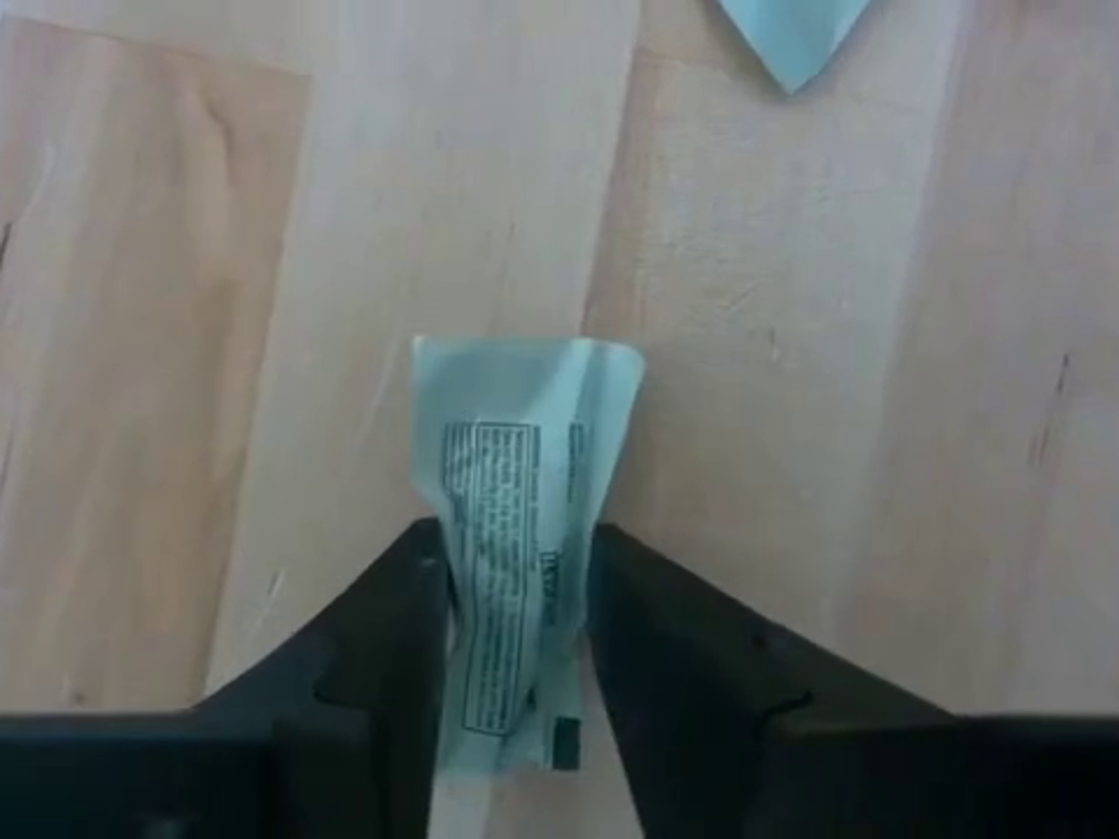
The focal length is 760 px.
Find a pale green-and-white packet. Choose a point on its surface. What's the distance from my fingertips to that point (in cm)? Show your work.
Where the fingertips would meet: pixel (519, 558), depth ≈ 11.0 cm
Pale green-and-white packet: pixel (523, 399), depth ≈ 8.6 cm
Ahead = object depth - fingertip depth = 8.6 - 11.0 = -2.4 cm
Right of the fingertips ≈ -0.2 cm
Down from the fingertips ≈ -2.2 cm
Straight-line distance = √(ahead² + right² + down²) = √((-2.4)² + (-0.2)² + (-2.2)²) = 3.3 cm
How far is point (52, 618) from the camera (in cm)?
9.3
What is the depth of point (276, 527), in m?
0.093
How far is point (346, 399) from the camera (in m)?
0.091
